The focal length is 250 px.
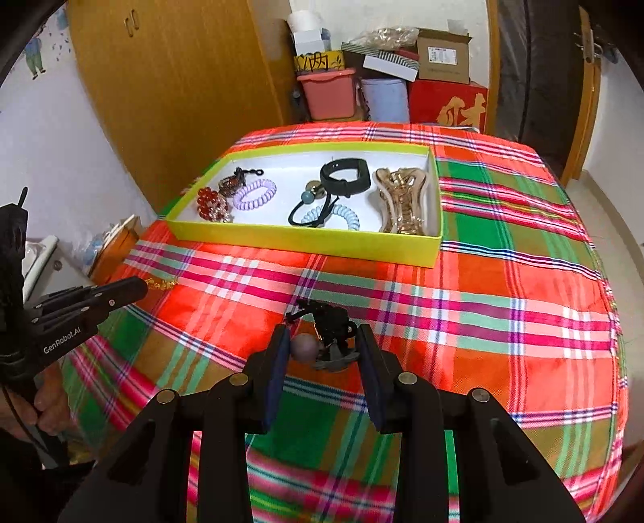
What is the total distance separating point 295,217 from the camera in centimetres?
24.1

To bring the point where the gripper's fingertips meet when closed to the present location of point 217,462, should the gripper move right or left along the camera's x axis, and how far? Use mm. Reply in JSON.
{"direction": "left", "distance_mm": 26}

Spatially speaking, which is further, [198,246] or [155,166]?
[155,166]

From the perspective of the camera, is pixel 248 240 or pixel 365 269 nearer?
pixel 365 269

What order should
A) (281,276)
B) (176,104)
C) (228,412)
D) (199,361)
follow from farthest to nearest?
(176,104) > (281,276) > (199,361) > (228,412)

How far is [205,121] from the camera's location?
678mm

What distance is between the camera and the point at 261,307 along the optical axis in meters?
0.186

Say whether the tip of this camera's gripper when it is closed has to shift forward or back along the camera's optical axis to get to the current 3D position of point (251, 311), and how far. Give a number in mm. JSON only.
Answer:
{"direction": "forward", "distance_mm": 57}

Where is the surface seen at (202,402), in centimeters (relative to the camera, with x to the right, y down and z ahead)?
(-4.1, 4.6, 7.1)

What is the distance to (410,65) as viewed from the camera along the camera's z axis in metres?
0.661

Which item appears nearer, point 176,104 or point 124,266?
point 124,266

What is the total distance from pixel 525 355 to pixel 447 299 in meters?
0.076

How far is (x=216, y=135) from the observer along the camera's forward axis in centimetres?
72.8

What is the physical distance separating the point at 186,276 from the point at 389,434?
0.734ft

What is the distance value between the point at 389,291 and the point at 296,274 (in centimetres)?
7.4

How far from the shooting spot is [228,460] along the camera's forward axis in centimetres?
4.4

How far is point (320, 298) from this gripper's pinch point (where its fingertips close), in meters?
0.055

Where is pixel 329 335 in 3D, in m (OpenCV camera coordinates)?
(0.005, 0.032, 0.119)

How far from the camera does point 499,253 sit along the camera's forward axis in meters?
0.174

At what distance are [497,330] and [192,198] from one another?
13.57 inches

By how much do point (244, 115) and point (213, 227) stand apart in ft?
2.183

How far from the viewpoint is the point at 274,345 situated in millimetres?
99

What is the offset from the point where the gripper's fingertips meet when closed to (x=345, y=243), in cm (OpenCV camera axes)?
(1.8, -5.7, 5.7)

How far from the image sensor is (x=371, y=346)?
3.85 inches

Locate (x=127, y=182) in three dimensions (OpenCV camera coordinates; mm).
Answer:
(-935, -422, 870)

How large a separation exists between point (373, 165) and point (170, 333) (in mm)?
282

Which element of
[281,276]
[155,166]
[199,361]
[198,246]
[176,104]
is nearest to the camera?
[199,361]
